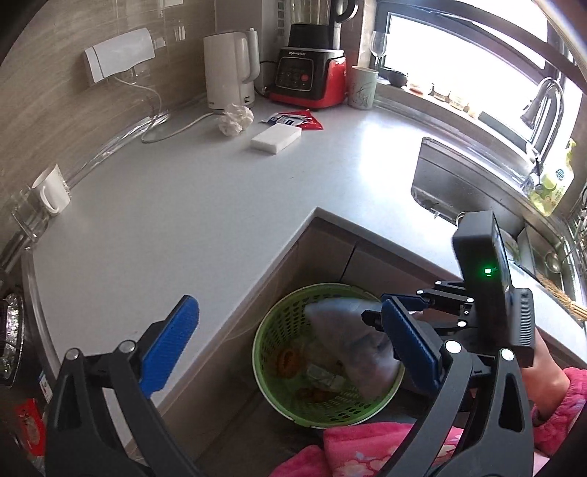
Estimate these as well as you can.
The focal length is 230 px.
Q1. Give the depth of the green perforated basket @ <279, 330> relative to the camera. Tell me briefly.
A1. Depth: 0.451 m.

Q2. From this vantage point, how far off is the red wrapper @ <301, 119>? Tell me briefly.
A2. 0.497 m.

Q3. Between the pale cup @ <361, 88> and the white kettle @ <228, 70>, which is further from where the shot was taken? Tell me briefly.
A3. It's the pale cup.

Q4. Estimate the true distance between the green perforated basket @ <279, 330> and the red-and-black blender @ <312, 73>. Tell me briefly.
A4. It's about 0.647 m.

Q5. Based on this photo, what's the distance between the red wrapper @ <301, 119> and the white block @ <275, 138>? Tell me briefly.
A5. ~0.138 m

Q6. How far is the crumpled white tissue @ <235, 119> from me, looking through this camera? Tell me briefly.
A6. Maybe 0.436 m.

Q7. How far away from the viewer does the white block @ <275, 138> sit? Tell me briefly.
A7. That's 0.412 m.

